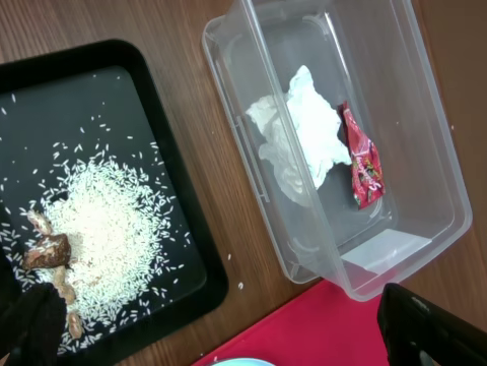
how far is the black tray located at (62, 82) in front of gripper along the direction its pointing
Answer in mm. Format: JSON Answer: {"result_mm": 254}
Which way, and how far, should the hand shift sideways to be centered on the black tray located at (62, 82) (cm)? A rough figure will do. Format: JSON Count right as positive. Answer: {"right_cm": -15}
